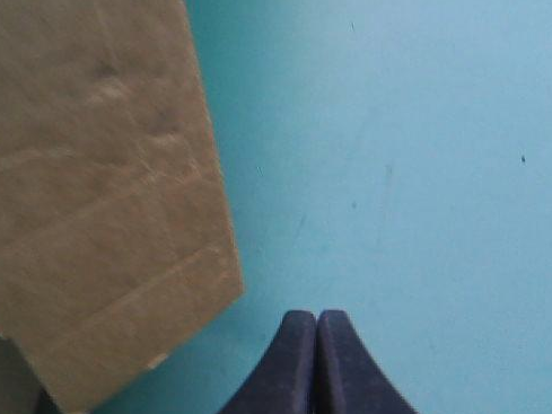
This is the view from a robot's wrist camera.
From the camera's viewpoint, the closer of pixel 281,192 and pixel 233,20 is pixel 281,192.
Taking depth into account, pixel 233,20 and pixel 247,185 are 166 mm apart.
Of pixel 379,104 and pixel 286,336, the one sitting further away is pixel 379,104.
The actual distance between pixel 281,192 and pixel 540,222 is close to 176 mm.
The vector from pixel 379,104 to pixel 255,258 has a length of 157 mm.
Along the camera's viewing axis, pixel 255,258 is 370 mm out.
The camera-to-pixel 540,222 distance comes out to 364 mm.
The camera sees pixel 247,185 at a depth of 400 mm.
